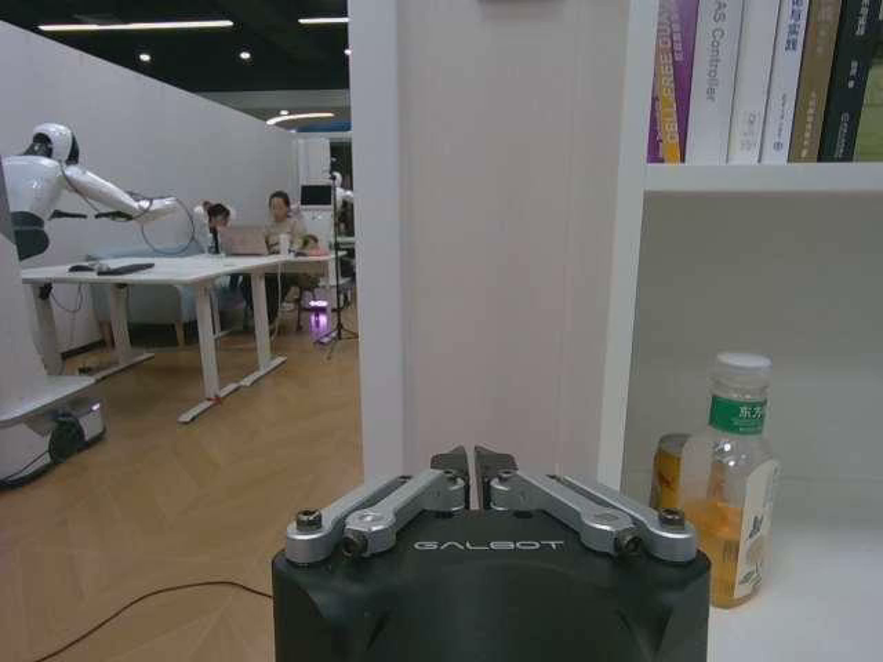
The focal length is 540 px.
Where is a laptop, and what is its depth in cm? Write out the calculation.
Pixel: (237, 240)
Edge pixels: (220, 240), (265, 240)
Span in pixels = 265 - 220 = 45 px
True span ≈ 33.8 cm
Distance from the camera = focal length * true span / span in pixels = 540 * 33.8 / 45 = 405.6 cm
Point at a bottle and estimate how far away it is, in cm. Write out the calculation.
Pixel: (727, 461)
Edge pixels: (723, 607), (736, 354)
Span in pixels = sqrt((736 - 723)^2 + (607 - 354)^2) = 253 px
True span ≈ 20.6 cm
Distance from the camera = focal length * true span / span in pixels = 540 * 20.6 / 253 = 44.0 cm
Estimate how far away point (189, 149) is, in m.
4.740
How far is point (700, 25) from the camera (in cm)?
39.1
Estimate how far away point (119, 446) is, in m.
2.394
